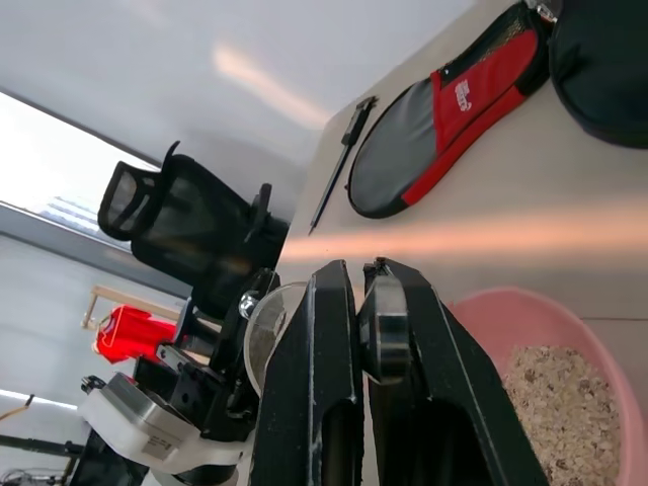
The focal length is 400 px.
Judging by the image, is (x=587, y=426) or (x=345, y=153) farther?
(x=345, y=153)

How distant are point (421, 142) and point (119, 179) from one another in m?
1.107

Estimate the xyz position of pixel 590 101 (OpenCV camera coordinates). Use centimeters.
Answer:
(18.2, -9.5, 26.4)

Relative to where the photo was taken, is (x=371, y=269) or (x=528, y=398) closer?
(x=371, y=269)

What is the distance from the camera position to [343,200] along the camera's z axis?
613 millimetres

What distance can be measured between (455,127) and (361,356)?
37.9 centimetres

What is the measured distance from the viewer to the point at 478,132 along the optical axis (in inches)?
15.05

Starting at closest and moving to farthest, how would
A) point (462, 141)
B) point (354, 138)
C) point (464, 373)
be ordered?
point (464, 373), point (462, 141), point (354, 138)

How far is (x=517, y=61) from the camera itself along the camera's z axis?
344 millimetres

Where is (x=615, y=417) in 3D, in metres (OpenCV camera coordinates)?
(0.141, 0.083, 0.188)

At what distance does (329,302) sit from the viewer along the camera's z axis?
0.074 m

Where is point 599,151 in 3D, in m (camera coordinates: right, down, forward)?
(0.192, -0.063, 0.270)

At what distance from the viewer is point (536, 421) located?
0.223m

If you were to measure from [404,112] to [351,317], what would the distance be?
1.570 feet

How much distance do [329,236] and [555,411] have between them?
1.380 feet

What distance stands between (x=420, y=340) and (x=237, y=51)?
40.23 inches

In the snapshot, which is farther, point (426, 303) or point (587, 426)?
point (587, 426)

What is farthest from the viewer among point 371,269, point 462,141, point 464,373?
point 462,141

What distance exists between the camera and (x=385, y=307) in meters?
0.066

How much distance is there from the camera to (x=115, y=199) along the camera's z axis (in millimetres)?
1283

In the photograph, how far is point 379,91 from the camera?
25.97 inches

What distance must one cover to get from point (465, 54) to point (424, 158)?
124 mm

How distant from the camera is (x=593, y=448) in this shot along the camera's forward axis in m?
0.190
